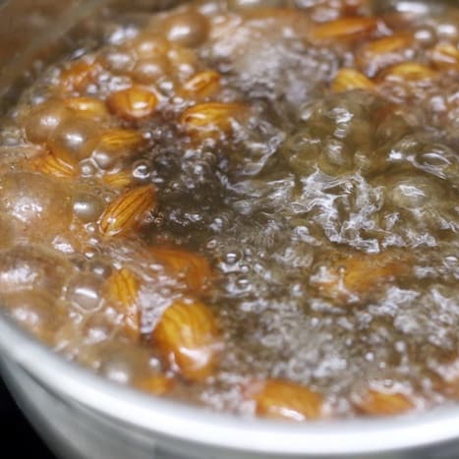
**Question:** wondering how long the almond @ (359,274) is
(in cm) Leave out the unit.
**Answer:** 2.4

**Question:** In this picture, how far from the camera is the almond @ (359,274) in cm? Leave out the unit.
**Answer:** 33.9

